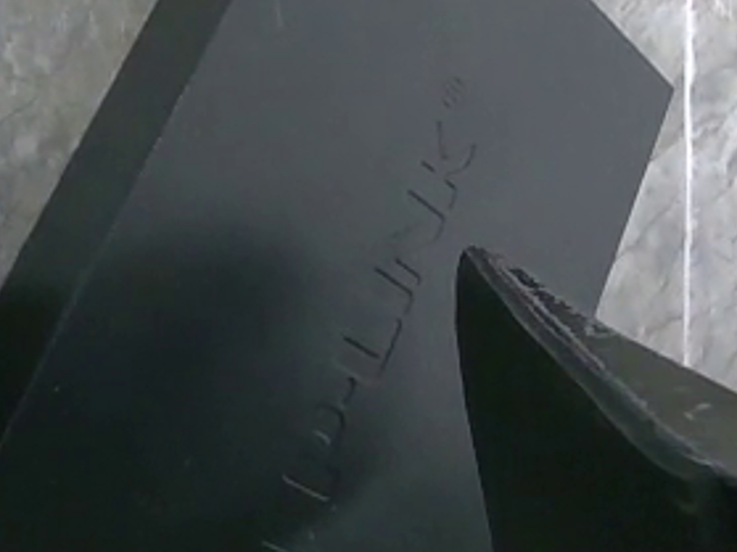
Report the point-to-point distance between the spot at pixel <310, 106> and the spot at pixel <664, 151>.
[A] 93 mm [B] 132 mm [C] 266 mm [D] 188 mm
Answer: B
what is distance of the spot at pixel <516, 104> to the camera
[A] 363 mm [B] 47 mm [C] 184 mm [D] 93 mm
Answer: C
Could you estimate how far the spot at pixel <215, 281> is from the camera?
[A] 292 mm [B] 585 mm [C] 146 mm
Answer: C
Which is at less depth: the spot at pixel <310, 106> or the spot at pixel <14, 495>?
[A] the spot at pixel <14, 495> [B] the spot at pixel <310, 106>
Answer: A
